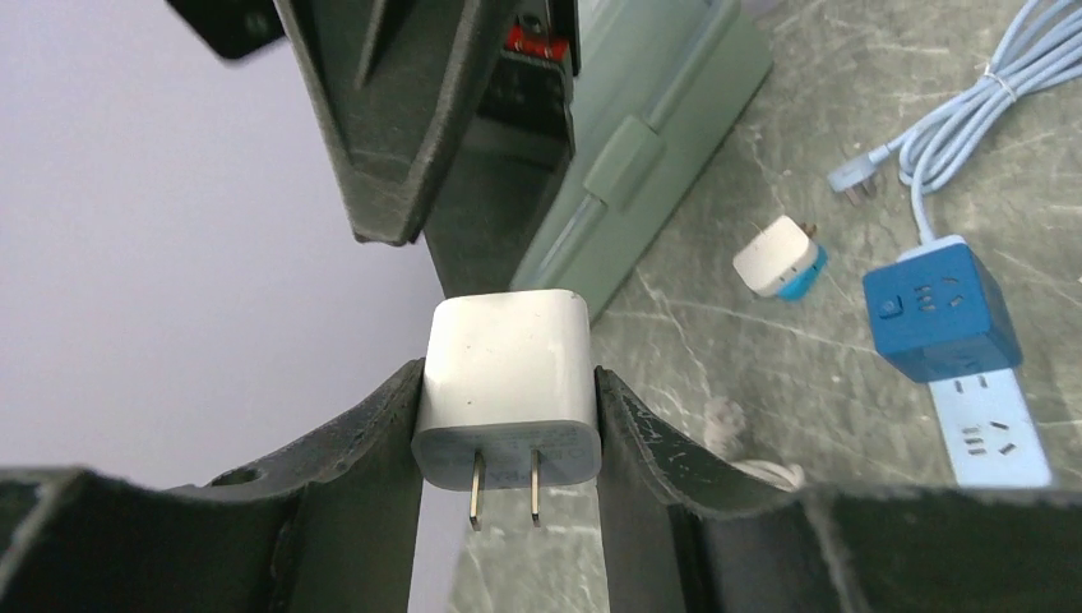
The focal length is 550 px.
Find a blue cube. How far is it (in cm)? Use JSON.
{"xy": [944, 337], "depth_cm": 30.8}
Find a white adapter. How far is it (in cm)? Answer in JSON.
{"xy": [505, 434], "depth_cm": 11.7}
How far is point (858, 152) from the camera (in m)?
0.499
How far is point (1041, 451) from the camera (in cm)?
30.2
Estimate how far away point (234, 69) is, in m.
0.645
